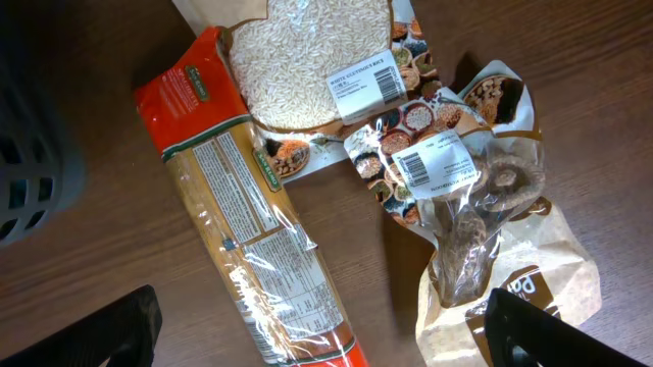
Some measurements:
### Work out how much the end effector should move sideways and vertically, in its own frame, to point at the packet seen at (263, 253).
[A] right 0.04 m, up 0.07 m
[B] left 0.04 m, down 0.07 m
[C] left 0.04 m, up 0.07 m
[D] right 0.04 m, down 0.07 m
B

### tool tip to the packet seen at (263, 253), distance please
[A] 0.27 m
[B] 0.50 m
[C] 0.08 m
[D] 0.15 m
D

